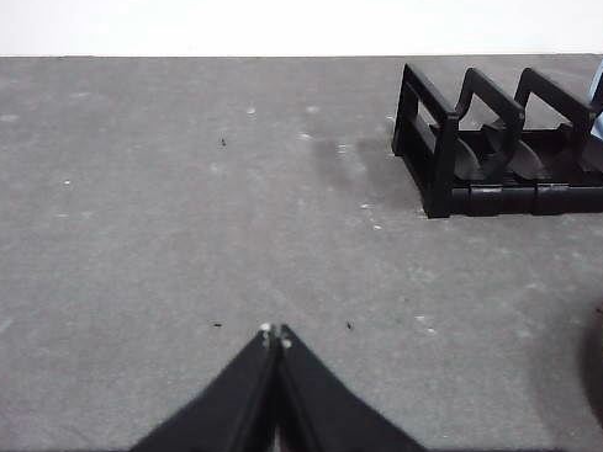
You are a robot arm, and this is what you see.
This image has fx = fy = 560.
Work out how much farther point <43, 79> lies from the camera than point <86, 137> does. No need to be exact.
137 mm.
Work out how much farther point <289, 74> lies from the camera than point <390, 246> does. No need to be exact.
312 mm.
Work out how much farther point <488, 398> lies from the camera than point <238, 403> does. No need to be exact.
179 mm.
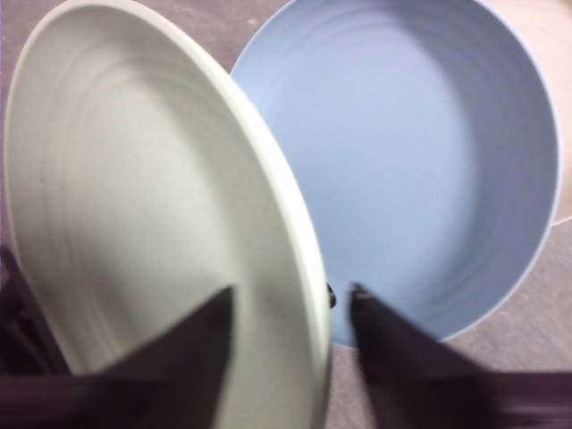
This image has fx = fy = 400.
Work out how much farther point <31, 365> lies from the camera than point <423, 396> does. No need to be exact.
143 mm.
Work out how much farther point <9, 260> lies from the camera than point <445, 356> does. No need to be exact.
111 mm.
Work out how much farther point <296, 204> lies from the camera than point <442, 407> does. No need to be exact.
31 mm.
